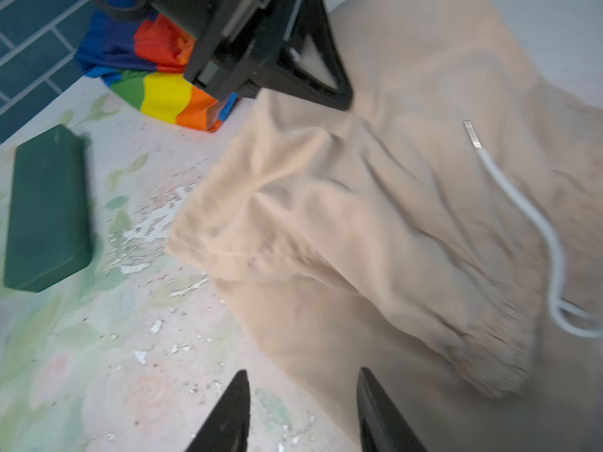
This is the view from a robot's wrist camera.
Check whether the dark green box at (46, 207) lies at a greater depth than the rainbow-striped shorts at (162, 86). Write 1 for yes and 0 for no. 0
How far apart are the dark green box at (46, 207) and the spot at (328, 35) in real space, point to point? approx. 12.8 in
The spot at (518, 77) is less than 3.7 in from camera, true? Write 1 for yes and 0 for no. 0
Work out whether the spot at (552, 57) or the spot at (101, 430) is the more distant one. the spot at (552, 57)
